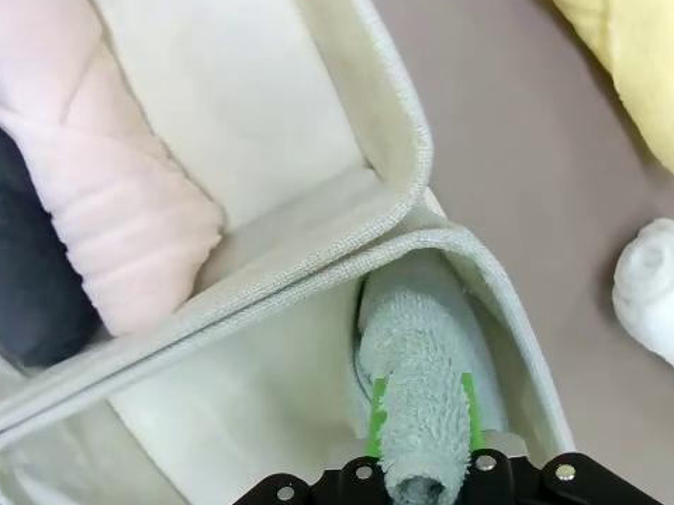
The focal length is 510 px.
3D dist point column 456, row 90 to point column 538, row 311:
6.8 inches
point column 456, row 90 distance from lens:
12.3 inches
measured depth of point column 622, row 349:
15.1 inches
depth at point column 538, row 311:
14.1 inches
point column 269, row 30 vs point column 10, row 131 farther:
point column 269, row 30
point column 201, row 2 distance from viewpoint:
10.4 inches
